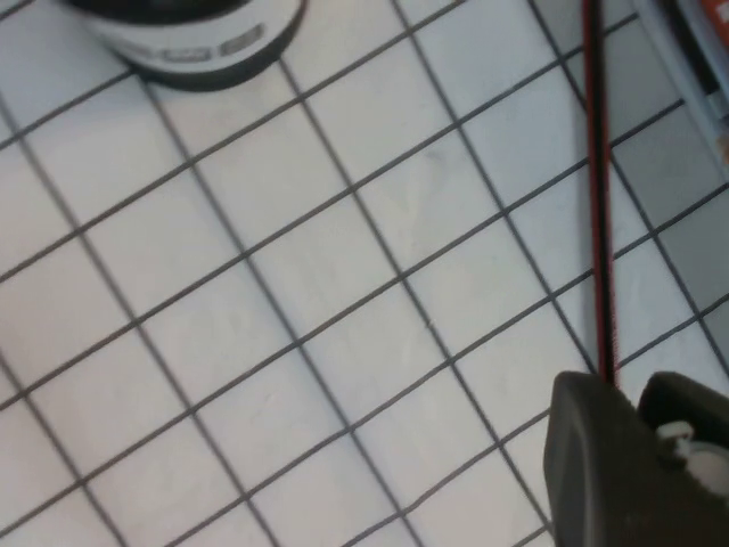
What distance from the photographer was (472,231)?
273 millimetres

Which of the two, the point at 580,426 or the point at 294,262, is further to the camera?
the point at 294,262

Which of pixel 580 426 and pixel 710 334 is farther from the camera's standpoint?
pixel 710 334

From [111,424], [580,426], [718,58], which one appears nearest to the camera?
[580,426]

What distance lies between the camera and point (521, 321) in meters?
0.28

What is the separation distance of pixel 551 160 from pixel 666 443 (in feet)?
0.61

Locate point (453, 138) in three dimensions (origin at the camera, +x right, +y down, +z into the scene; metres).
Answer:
(0.038, -0.057, 0.272)

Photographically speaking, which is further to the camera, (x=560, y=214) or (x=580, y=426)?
(x=560, y=214)

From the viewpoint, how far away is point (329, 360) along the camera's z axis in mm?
272

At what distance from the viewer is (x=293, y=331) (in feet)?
0.89

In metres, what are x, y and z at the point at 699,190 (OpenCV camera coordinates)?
(0.138, -0.037, 0.281)

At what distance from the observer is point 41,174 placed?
0.854 feet

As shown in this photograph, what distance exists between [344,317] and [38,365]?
0.385ft

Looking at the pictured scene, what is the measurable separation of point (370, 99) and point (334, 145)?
0.02 m

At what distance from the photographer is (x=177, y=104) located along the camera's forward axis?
0.863 ft

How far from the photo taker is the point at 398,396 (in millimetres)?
275

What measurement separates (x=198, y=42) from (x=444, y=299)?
132mm

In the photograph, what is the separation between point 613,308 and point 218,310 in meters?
0.16

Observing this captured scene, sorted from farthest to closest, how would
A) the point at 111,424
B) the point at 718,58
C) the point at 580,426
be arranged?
the point at 111,424, the point at 718,58, the point at 580,426

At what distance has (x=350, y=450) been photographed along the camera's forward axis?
0.28m

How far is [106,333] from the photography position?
265 millimetres

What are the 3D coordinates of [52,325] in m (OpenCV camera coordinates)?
(-0.115, 0.016, 0.263)

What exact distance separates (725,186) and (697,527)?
0.827 feet
